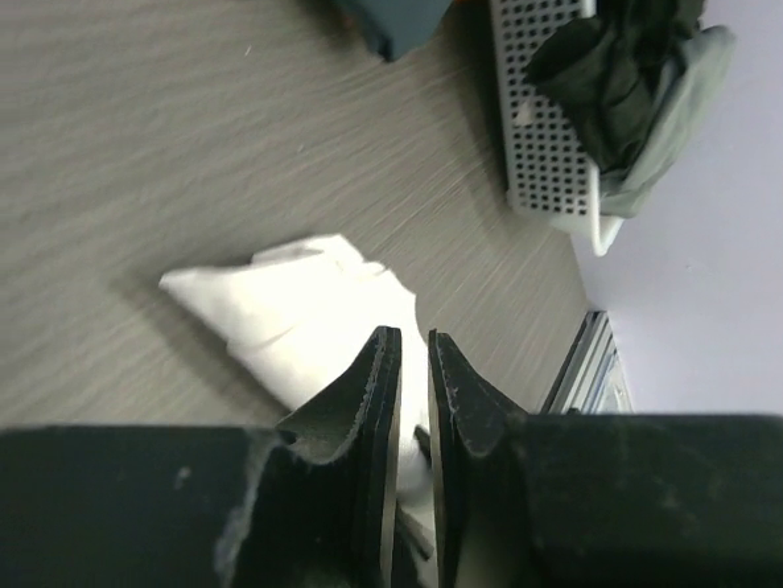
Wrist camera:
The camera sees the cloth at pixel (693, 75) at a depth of 0.434m.
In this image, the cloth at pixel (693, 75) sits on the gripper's right.
